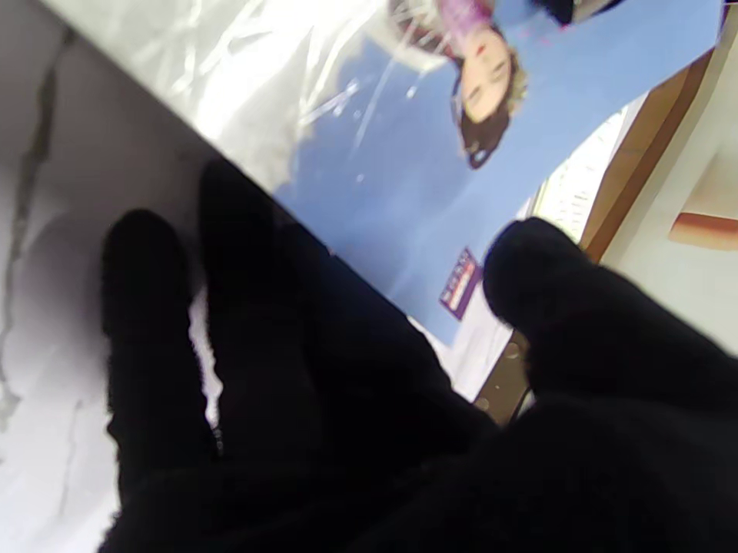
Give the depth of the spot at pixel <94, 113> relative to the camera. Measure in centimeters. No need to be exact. 8
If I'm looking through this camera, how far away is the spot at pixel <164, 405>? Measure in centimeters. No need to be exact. 8
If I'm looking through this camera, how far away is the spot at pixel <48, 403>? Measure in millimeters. 94
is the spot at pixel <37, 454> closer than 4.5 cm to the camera No.
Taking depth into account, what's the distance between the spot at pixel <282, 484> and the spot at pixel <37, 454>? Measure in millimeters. 76
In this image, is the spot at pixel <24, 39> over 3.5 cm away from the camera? Yes.
